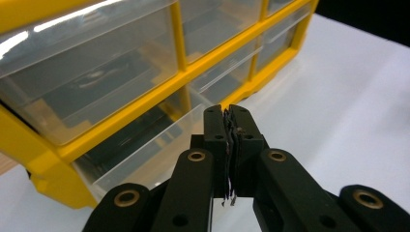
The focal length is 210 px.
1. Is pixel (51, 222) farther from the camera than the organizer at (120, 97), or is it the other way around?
pixel (51, 222)
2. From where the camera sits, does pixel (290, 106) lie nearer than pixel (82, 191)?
nope
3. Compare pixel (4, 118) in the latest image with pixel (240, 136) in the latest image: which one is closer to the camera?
pixel (240, 136) in the latest image
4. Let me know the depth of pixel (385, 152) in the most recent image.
27.4 centimetres
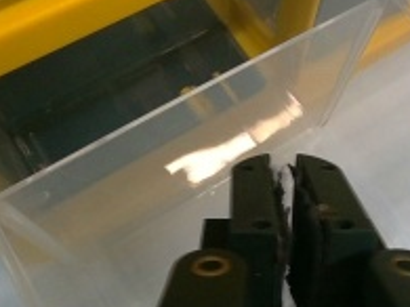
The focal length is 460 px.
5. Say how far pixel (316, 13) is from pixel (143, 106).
9.1 centimetres
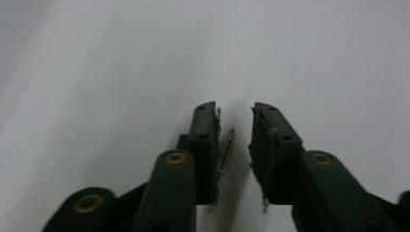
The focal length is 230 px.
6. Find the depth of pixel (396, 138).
12.5 centimetres
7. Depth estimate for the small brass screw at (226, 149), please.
11.9 centimetres
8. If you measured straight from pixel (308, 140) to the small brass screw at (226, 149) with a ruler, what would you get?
4.5 centimetres
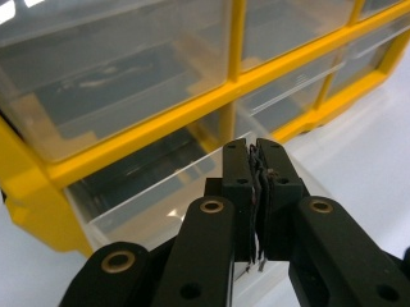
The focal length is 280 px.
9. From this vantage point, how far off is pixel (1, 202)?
26.9 centimetres
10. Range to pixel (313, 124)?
29.4 centimetres
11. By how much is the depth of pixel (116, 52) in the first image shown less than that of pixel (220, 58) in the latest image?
2.3 centimetres
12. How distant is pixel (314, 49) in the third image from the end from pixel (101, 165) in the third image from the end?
6.7 centimetres
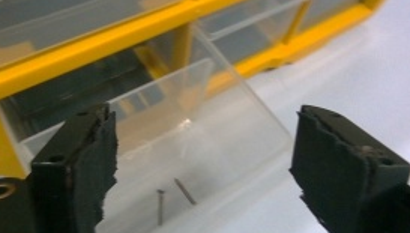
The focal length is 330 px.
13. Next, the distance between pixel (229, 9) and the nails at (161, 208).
14.7 centimetres
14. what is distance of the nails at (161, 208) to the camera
24.0 centimetres
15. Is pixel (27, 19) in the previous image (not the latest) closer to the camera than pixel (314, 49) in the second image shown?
yep
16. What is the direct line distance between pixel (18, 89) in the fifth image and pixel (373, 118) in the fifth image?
29.8 centimetres
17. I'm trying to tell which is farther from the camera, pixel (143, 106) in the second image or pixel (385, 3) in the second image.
pixel (143, 106) in the second image
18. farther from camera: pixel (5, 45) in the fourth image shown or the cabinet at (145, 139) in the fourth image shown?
the cabinet at (145, 139) in the fourth image shown
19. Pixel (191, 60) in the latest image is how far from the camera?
21.8 centimetres
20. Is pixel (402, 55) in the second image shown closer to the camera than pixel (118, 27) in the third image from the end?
nope
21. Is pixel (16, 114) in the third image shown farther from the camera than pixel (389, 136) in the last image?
nope
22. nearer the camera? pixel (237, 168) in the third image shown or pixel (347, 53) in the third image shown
pixel (237, 168) in the third image shown
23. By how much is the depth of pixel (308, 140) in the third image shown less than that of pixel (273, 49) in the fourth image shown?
6.0 centimetres
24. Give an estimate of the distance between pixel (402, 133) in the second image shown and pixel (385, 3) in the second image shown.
10.9 centimetres
